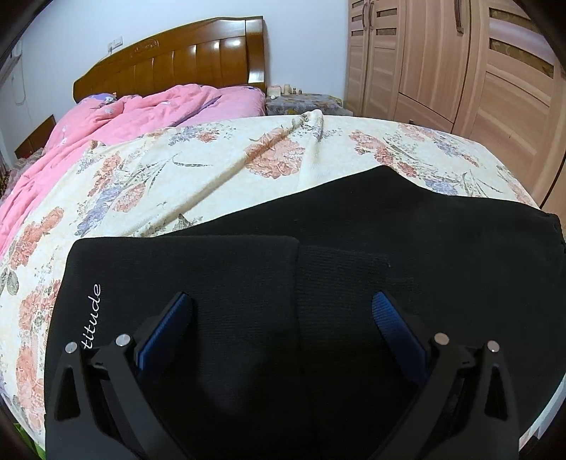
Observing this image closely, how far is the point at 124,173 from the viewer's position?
0.925 ft

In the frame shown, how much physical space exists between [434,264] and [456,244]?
0.128ft

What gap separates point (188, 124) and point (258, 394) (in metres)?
0.862

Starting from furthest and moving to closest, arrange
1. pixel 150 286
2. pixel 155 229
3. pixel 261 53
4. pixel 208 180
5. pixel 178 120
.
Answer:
pixel 261 53 → pixel 178 120 → pixel 208 180 → pixel 155 229 → pixel 150 286

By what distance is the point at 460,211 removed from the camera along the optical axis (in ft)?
0.541

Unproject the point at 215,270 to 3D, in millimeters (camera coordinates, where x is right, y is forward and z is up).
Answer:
(-39, 123, -22)

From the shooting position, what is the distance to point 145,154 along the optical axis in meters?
0.313

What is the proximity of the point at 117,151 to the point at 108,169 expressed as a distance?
71 millimetres

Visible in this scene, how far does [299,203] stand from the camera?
6.55 inches

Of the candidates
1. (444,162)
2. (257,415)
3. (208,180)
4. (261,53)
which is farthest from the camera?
(261,53)

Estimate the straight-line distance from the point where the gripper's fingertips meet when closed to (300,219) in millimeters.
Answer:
55

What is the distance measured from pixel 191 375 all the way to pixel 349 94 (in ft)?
5.504

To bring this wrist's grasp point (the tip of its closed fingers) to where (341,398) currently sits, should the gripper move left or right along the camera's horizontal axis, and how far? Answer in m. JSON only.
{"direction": "right", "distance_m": 0.033}

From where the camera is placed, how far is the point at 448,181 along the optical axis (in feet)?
0.770

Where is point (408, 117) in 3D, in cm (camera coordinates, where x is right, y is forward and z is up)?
(53.0, 71.5, 48.9)

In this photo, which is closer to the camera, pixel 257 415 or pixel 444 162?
pixel 257 415

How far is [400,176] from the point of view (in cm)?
18.6

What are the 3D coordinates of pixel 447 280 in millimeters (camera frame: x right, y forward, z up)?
(125, 128, -36)

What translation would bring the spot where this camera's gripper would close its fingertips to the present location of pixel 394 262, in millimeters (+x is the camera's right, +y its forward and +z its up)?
(80, 10, 14)

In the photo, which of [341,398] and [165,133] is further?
[165,133]

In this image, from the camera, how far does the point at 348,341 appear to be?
105mm

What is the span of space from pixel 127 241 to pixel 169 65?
160.6cm

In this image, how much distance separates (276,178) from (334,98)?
156.5 centimetres

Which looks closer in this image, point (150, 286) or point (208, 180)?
point (150, 286)

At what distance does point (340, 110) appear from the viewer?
116.4cm

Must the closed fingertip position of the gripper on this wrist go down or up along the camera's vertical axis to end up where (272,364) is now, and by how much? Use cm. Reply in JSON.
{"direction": "down", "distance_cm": 3.4}

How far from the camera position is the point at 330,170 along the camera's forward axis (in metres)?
0.237
